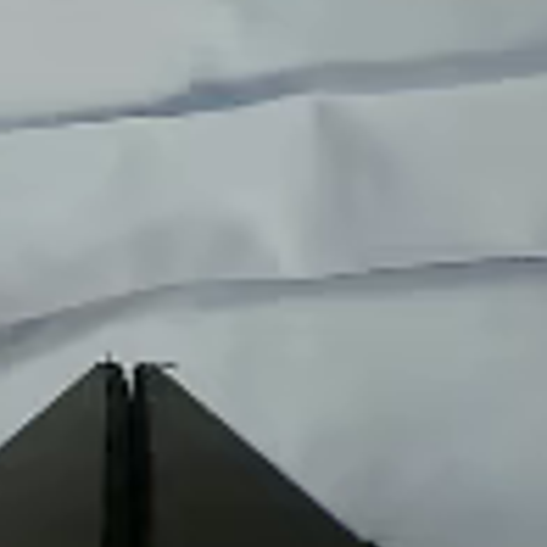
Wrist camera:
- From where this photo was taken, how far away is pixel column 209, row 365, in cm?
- It's about 29 cm away.
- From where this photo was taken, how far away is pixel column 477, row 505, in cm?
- It's about 34 cm away.
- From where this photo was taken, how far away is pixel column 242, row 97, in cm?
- It's about 29 cm away.
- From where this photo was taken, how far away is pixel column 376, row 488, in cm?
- It's about 32 cm away.
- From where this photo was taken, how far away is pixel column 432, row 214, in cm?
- It's about 32 cm away.
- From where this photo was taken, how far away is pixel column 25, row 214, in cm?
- It's about 26 cm away.
